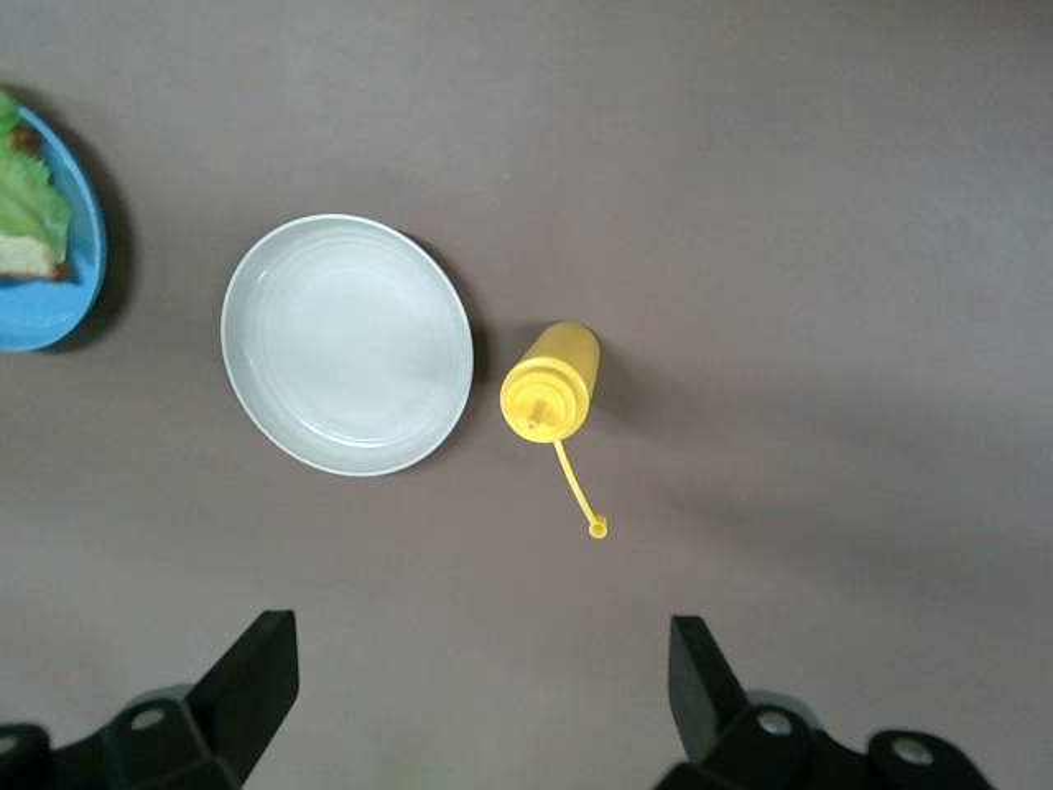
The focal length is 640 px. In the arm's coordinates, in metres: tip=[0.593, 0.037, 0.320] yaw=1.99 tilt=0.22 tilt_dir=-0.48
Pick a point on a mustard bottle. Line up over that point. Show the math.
Mustard bottle: at (553, 377)
Where the gripper would land: (563, 430)
Error right in the picture ~ -0.006 m
Error up in the picture ~ 0.027 m
Picture right, in the arm's axes = (cos(yaw), sin(yaw)) = (cos(1.99), sin(1.99)) = (-0.407, 0.913)
Picture up, in the arm's axes = (-sin(yaw), cos(yaw)) = (-0.913, -0.407)
Move = error right * picture right + error up * picture up = -0.006 * (-0.407, 0.913) + 0.027 * (-0.913, -0.407) = (-0.022, -0.016) m
Target = tip + move = (0.593, 0.037) + (-0.022, -0.016) = (0.571, 0.021) m
Distance to move = sqrt((-0.022)**2 + (-0.016)**2) = 0.027 m
Lined up to begin with (within 0.02 m)? 0.027 >= 0.02, so no
